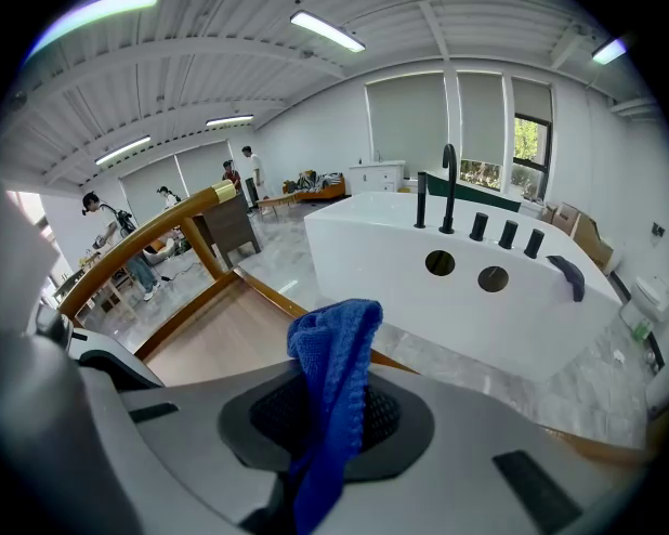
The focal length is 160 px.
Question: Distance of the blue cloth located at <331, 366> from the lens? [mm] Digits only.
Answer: 71

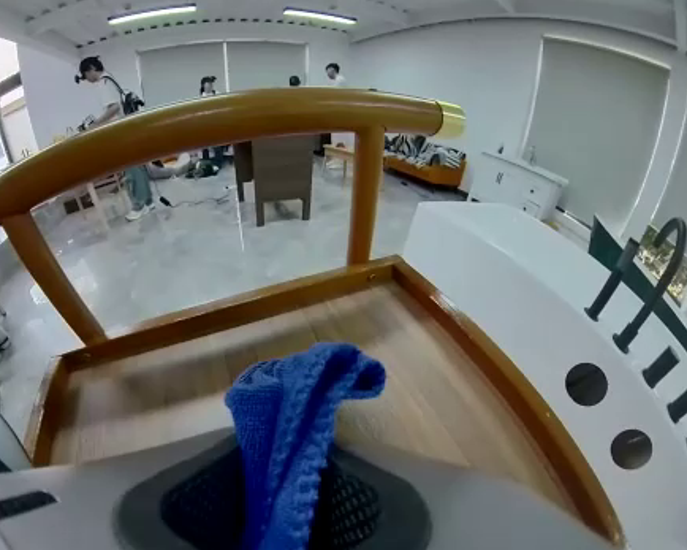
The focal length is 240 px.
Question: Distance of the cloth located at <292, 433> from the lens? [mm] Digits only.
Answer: 61

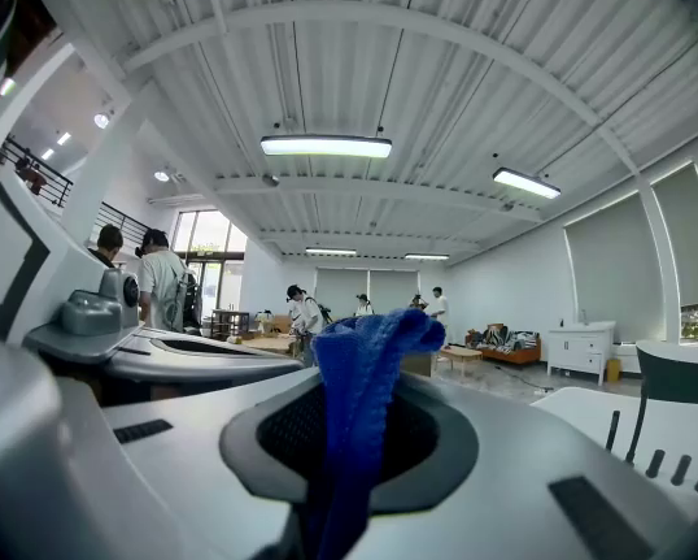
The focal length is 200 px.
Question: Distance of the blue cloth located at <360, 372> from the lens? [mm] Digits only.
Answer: 75

